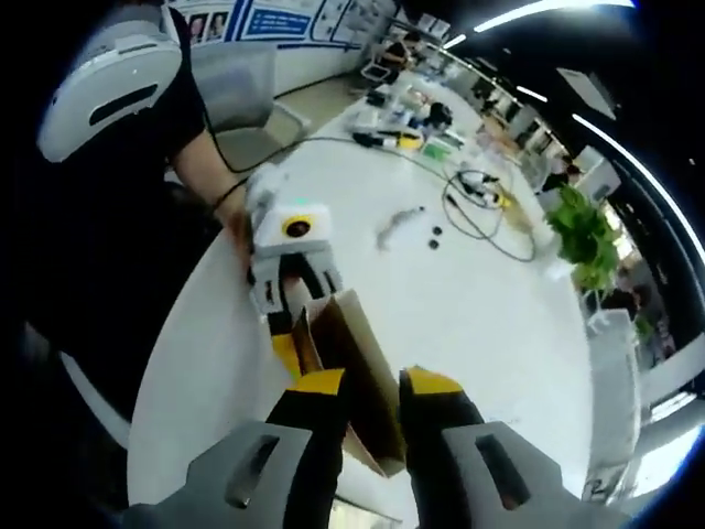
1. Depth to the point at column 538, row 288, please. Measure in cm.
approx. 58.6cm
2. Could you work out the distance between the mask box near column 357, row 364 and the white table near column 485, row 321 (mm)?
approx. 380mm
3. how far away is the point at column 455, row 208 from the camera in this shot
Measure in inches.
approx. 23.0in
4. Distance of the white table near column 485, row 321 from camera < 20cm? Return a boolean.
false
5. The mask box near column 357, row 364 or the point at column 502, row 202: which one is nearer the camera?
the mask box near column 357, row 364
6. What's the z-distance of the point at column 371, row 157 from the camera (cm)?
approx. 55.9cm
